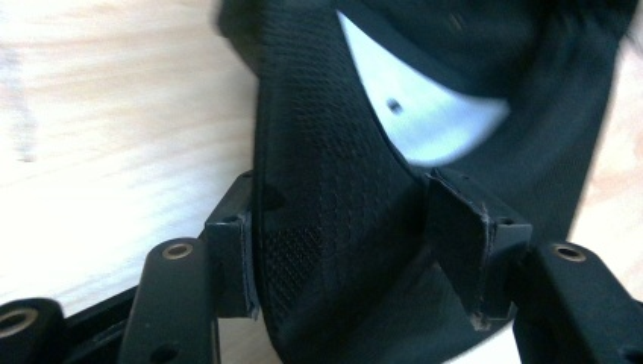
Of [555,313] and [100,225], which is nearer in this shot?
[555,313]

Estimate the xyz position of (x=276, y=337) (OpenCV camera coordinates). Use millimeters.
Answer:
(-12, 43, 90)

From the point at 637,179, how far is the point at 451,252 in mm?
227

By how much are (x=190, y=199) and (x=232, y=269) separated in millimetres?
87

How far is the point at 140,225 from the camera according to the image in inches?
5.64

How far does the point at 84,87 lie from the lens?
170 millimetres

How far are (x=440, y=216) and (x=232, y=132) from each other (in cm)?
12.1

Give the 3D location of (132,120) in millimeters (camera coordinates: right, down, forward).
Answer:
(-96, -31, 166)

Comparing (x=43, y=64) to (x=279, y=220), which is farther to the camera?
(x=43, y=64)

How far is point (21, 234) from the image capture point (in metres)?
0.132

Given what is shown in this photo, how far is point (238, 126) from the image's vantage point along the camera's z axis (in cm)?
17.8

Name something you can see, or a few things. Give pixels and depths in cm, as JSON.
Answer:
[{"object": "black cap", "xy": [334, 188], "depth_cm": 9.3}]

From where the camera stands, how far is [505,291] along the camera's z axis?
76 mm

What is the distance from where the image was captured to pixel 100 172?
0.151 metres

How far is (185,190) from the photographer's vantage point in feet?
0.509

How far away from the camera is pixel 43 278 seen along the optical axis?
12.6 centimetres

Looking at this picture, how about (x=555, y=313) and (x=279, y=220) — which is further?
(x=279, y=220)

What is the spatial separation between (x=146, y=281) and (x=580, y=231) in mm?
236
